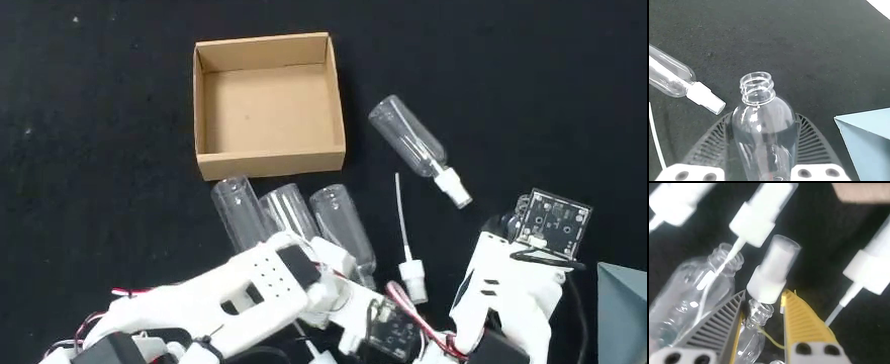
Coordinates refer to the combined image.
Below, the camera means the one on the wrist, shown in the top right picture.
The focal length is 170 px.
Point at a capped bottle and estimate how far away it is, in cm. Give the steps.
Location: (672, 77)
Endpoints: (673, 97), (691, 68)
Size in pixels = sqrt((691 - 673)^2 + (97 - 68)^2) = 34 px
True size ≈ 4.0 cm
Distance from the camera = focal length * true size / size in pixels = 170 * 4.0 / 34 = 20.0 cm
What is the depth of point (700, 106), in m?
0.208
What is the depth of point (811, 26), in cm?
28.5
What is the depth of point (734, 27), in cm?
27.0
